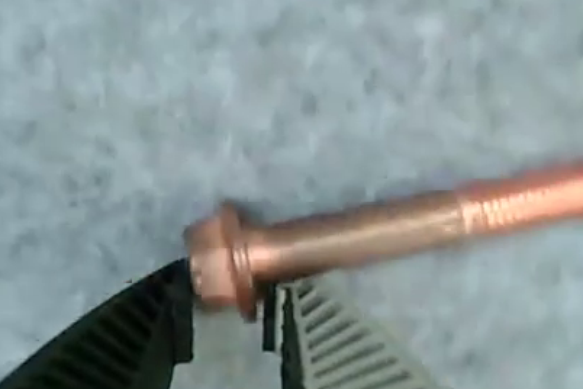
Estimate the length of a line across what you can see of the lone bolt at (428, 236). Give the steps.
Actual size ~ 6.7 cm
Endpoints: (189, 265), (561, 221)
Size in pixels = sqrt((561 - 189)**2 + (265 - 221)**2) = 375 px
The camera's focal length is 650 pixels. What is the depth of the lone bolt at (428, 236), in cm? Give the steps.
Distance = focal length * actual size / size in pixels = 650 * 6.7 / 375 = 11.6 cm
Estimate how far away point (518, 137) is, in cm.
11.4
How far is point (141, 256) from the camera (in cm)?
12.1
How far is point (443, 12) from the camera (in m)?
0.102
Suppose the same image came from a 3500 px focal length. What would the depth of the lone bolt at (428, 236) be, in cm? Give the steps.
Distance = focal length * actual size / size in pixels = 3500 * 6.7 / 375 = 62.5 cm
